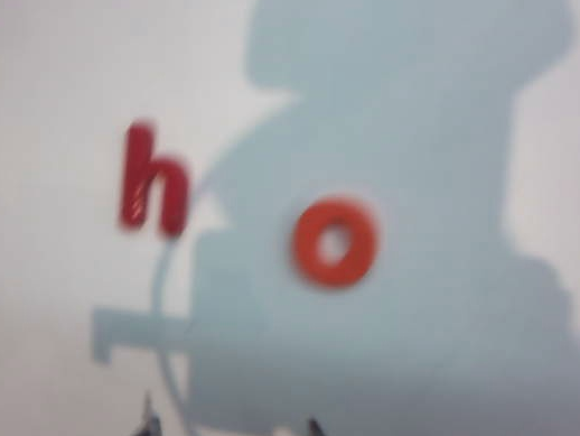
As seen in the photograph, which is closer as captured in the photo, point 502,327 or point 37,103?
point 502,327

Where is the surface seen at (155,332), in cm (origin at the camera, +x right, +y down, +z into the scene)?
(-4.2, 3.6, 15.9)

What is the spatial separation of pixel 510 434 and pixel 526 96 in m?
0.089

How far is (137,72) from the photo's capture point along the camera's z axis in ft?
0.485

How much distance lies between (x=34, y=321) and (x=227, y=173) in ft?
0.281

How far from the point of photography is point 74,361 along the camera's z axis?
167mm

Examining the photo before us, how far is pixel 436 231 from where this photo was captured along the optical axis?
0.445ft

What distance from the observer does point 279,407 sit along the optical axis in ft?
0.501

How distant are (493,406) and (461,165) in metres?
0.066

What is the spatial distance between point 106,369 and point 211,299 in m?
0.045

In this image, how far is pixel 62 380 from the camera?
169 millimetres

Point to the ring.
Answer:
(335, 241)

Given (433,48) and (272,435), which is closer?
(433,48)

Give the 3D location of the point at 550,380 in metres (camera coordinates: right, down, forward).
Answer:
(0.068, 0.043, 0.134)

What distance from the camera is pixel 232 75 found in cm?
14.2

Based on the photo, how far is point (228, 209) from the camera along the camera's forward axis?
148mm

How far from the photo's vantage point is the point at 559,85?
12.5 cm
